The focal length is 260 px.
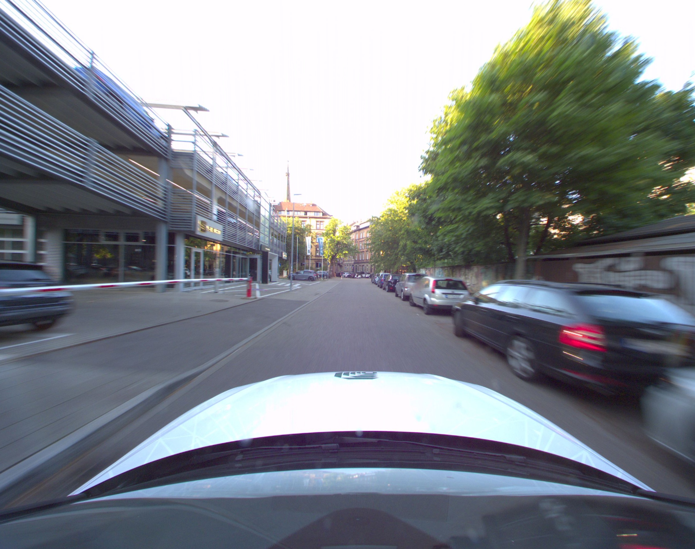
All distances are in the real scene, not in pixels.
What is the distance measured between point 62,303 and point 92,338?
1123mm

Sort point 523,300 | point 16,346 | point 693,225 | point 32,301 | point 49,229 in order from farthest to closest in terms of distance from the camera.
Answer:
1. point 49,229
2. point 693,225
3. point 32,301
4. point 16,346
5. point 523,300

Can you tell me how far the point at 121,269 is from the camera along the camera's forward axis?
44.9 ft

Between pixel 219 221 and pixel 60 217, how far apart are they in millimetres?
7941

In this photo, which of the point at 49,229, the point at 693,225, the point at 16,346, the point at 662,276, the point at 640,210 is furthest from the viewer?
the point at 49,229

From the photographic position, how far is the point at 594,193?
8.19m

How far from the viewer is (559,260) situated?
881cm

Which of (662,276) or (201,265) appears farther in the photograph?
(201,265)

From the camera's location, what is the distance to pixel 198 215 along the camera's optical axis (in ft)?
47.3

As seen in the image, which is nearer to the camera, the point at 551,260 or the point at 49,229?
the point at 551,260

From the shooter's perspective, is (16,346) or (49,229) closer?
(16,346)

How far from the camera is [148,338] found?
5.36 metres

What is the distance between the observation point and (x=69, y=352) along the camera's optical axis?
4252 mm

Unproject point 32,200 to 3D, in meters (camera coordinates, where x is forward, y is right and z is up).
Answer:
(11.53, -14.20, 3.16)

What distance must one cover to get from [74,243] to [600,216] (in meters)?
24.6

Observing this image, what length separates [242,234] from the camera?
2133 centimetres

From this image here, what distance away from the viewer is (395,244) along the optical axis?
33.3 meters

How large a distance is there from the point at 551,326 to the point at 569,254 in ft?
22.5

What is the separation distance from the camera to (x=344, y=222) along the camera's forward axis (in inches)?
2306

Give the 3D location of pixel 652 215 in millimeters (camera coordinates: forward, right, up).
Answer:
(11096, 12823, 2432)

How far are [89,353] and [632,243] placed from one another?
1255cm

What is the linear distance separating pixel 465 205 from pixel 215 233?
46.6 ft

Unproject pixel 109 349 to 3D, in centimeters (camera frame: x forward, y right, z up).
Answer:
(450, -421, -132)
